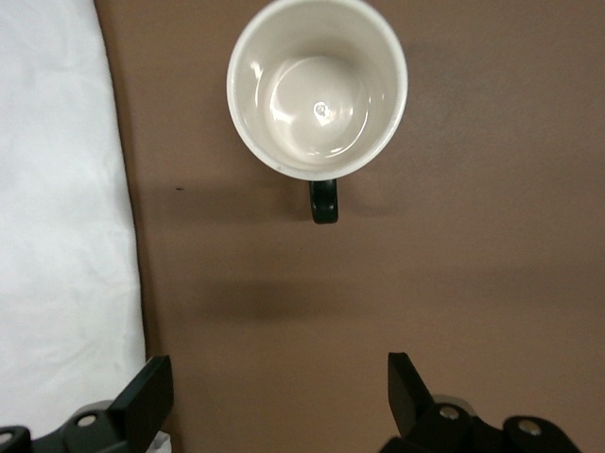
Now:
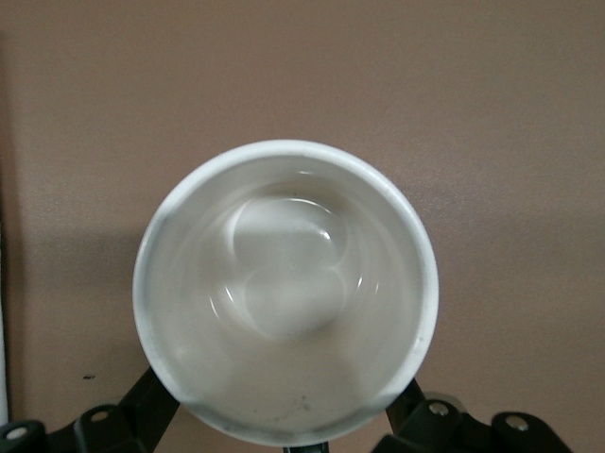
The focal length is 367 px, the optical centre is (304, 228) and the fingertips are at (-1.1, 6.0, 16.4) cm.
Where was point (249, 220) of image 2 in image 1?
[289, 73]
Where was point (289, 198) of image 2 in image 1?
[319, 56]
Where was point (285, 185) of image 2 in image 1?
[317, 44]
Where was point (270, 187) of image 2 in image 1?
[306, 45]
